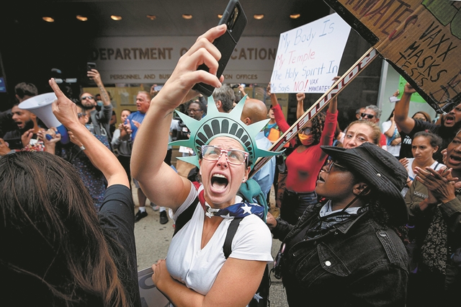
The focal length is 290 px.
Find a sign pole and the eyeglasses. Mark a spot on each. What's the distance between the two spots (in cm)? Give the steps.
Sign pole: at (318, 106), depth ≈ 96.5 cm
Eyeglasses: at (229, 154), depth ≈ 86.4 cm
Difference in the image plane ≈ 33.5 cm
Depth difference = 96.5 - 86.4 = 10.1 cm
Distance = √(difference in the image plane² + depth difference²) = √(33.5² + 10.1²) = 35.0 cm
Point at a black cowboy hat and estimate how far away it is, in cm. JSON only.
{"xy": [377, 175], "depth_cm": 89.8}
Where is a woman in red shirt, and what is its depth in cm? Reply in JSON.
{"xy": [305, 158], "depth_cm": 173.5}
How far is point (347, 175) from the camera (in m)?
0.965
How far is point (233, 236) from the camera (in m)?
0.789
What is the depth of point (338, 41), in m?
1.392
